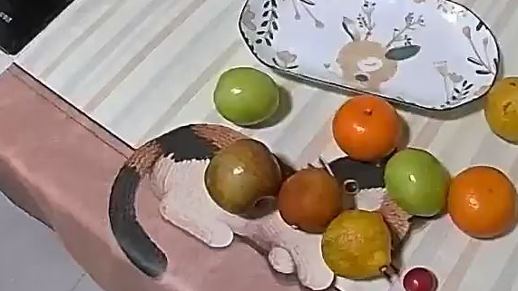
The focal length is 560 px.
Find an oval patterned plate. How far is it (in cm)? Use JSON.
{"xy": [368, 38], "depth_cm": 59.2}
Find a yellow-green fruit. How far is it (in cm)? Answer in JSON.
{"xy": [356, 242], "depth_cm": 44.2}
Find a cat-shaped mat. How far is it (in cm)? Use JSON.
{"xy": [186, 193], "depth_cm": 51.9}
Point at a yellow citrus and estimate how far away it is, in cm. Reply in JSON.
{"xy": [515, 110], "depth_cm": 49.5}
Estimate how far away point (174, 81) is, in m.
0.578
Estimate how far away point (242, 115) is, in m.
0.522
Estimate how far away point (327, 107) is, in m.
0.560
